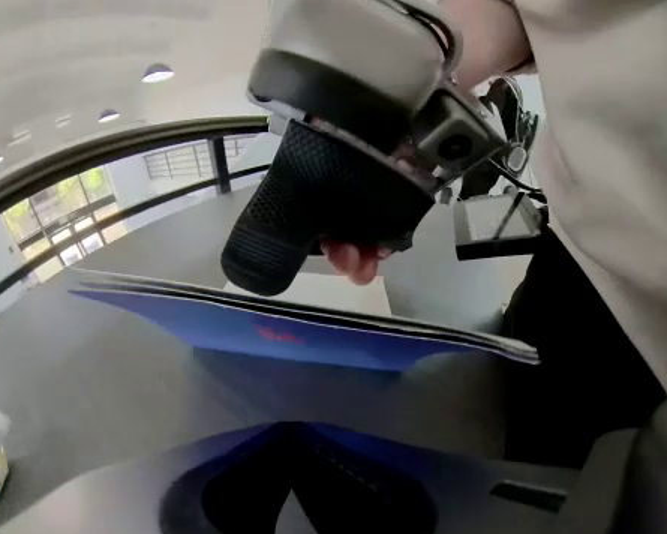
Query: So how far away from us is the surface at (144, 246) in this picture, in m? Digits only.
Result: 0.390
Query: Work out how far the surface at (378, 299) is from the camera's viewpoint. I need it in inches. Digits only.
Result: 10.9
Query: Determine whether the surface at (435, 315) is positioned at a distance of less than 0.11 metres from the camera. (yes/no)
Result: no
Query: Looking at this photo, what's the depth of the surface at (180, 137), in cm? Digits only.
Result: 59.5
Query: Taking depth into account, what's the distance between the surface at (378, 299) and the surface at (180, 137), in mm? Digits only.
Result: 770
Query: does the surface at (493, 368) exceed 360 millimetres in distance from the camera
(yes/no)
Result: no
